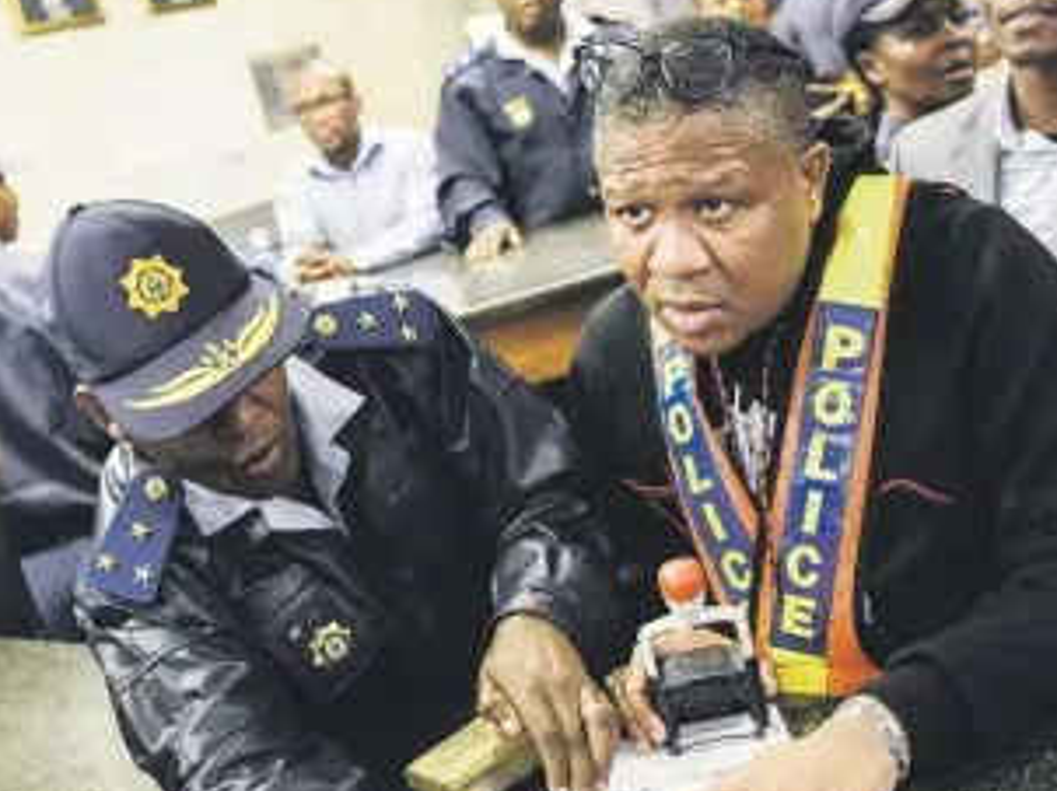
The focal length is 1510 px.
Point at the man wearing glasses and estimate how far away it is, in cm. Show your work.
Pixel: (841, 439)
Edge pixels: (694, 19), (953, 754)
Size in pixels = √((953 − 694)² + (754 − 19)²) = 779 px
Real size ≈ 62.2 cm
Depth = focal length × real size / size in pixels = 1510 × 62.2 / 779 = 120.6 cm
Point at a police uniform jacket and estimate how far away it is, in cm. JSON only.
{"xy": [344, 624], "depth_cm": 128.3}
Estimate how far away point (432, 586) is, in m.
1.40
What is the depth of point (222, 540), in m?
1.24
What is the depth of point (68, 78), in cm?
403.1
